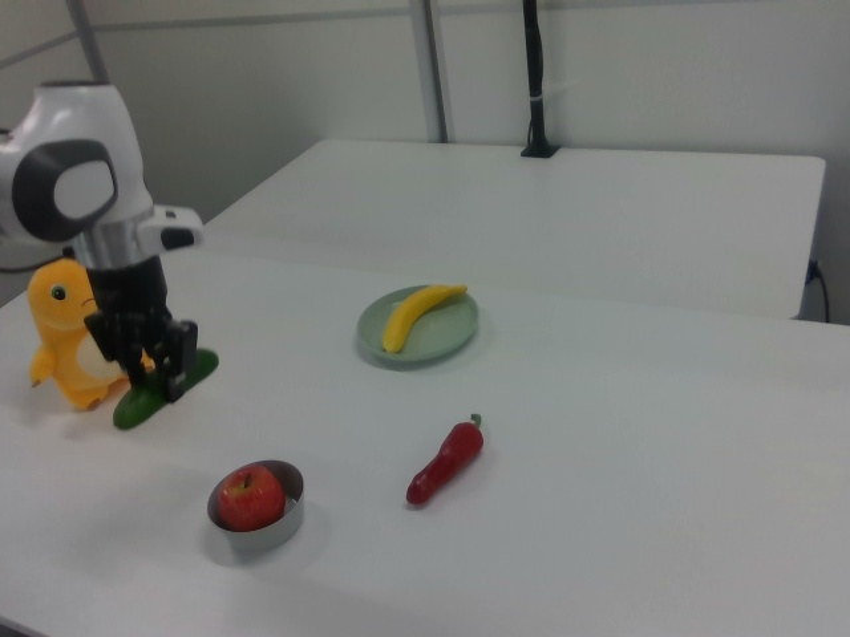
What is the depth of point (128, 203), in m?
0.81
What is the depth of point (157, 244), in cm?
83.5
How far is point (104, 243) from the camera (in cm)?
80.8
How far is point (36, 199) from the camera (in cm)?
69.6
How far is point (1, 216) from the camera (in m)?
0.70
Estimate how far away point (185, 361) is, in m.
0.90
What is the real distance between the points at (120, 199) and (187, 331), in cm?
15.8
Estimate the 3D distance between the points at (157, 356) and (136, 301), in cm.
7.2
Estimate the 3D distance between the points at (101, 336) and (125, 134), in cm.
24.9
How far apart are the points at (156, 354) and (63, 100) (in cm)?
28.4
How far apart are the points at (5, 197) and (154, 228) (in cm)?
15.9
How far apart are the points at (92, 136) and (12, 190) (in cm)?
9.9
